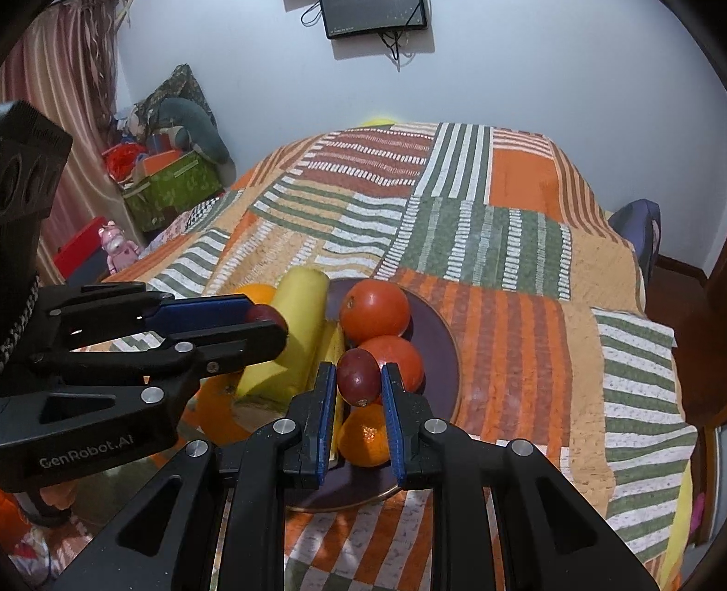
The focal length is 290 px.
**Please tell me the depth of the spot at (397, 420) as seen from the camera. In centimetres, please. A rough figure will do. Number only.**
8

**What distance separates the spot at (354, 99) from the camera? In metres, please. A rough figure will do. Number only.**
1.02

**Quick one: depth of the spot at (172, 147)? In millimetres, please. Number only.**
1110

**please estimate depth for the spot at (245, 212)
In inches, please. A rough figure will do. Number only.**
14

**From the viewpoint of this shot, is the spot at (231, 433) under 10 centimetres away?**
no

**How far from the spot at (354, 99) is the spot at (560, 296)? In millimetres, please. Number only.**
1161

